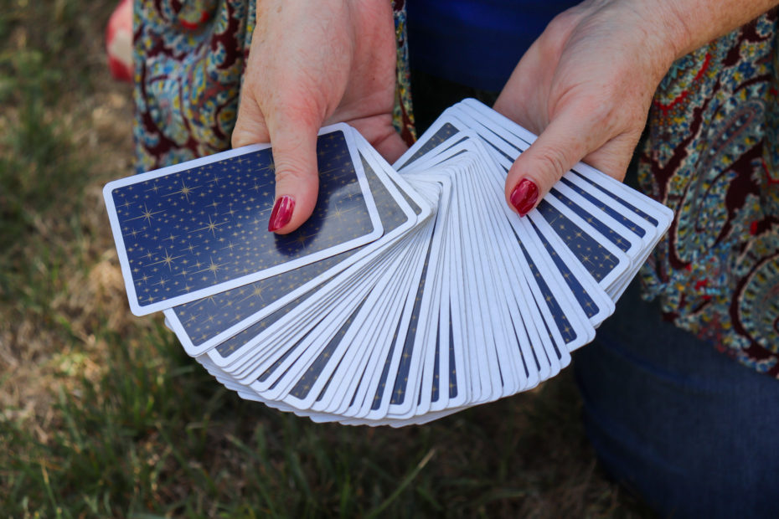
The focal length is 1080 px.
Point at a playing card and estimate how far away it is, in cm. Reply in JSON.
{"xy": [231, 223], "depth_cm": 49.6}
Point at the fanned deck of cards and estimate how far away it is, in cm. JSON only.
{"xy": [380, 271], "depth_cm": 48.4}
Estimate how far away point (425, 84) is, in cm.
60.6
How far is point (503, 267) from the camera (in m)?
0.49
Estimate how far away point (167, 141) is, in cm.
62.0
